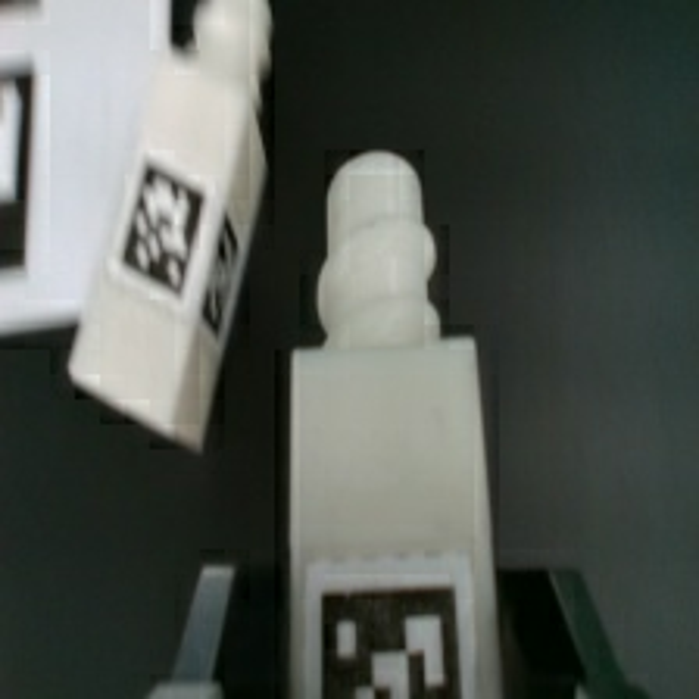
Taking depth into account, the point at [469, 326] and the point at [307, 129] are 3 inches apart.
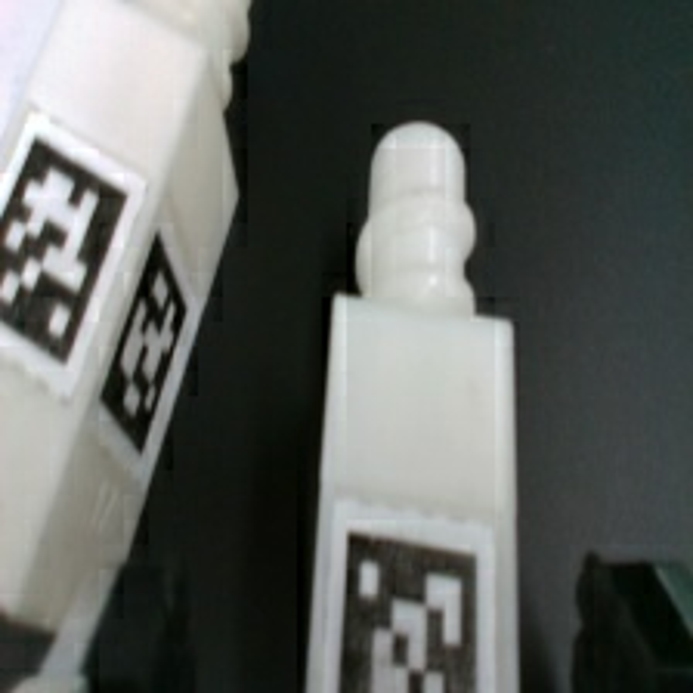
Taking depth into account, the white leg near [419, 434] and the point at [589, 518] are 2 inches apart.
